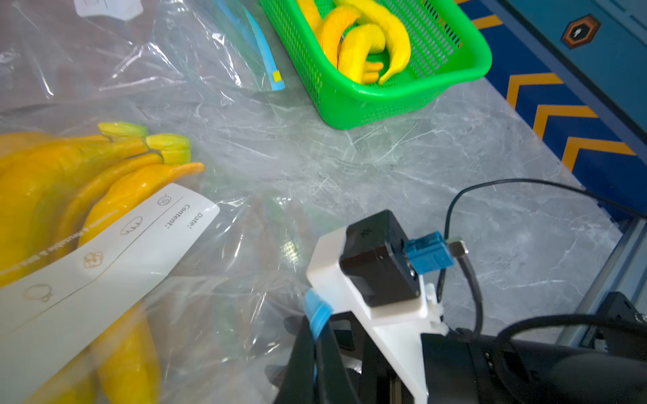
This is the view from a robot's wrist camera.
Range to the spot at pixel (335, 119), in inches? Somewhere near 11.5 in.
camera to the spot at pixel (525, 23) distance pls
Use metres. I'd say 0.447 m.
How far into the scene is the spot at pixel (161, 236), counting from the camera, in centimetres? That's 17.4 cm.
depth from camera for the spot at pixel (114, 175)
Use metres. I'd say 0.198 m.
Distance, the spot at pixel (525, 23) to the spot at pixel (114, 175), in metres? About 0.708 m.
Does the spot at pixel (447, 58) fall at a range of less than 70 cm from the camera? Yes
